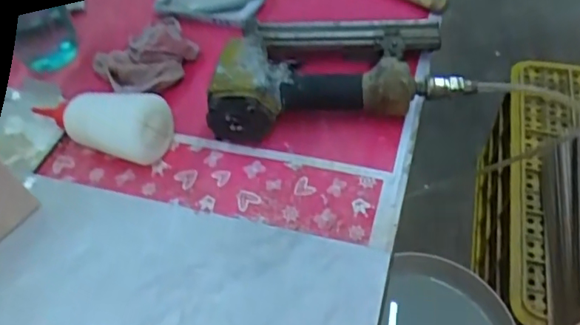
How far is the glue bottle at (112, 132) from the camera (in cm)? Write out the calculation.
Endpoints: (32, 110), (172, 114)
Real span ≈ 13.8 cm
Apparent span = sqrt((172 - 32)^2 + (114 - 110)^2) = 140 px
Focal length ≈ 540 px
Depth = focal length * real span / apparent span = 540 * 13.8 / 140 = 53.2 cm
